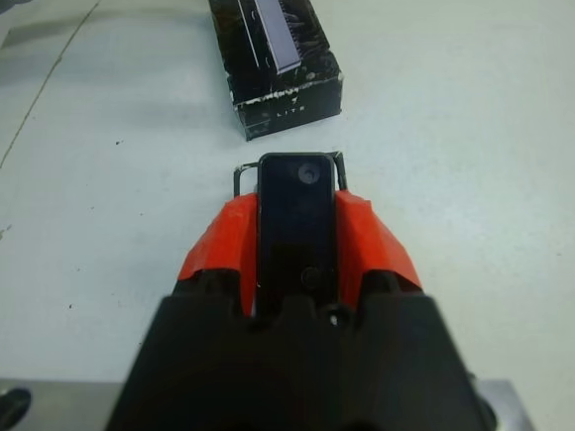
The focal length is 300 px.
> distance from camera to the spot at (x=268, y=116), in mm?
around 154mm
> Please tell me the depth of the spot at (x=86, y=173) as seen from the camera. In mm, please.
around 167mm
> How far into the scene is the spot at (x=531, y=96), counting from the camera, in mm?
around 162mm
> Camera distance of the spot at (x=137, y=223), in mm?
around 152mm
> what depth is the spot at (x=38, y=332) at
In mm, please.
around 135mm
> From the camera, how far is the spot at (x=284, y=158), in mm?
around 119mm
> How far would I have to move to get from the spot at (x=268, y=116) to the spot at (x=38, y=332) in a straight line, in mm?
around 150mm
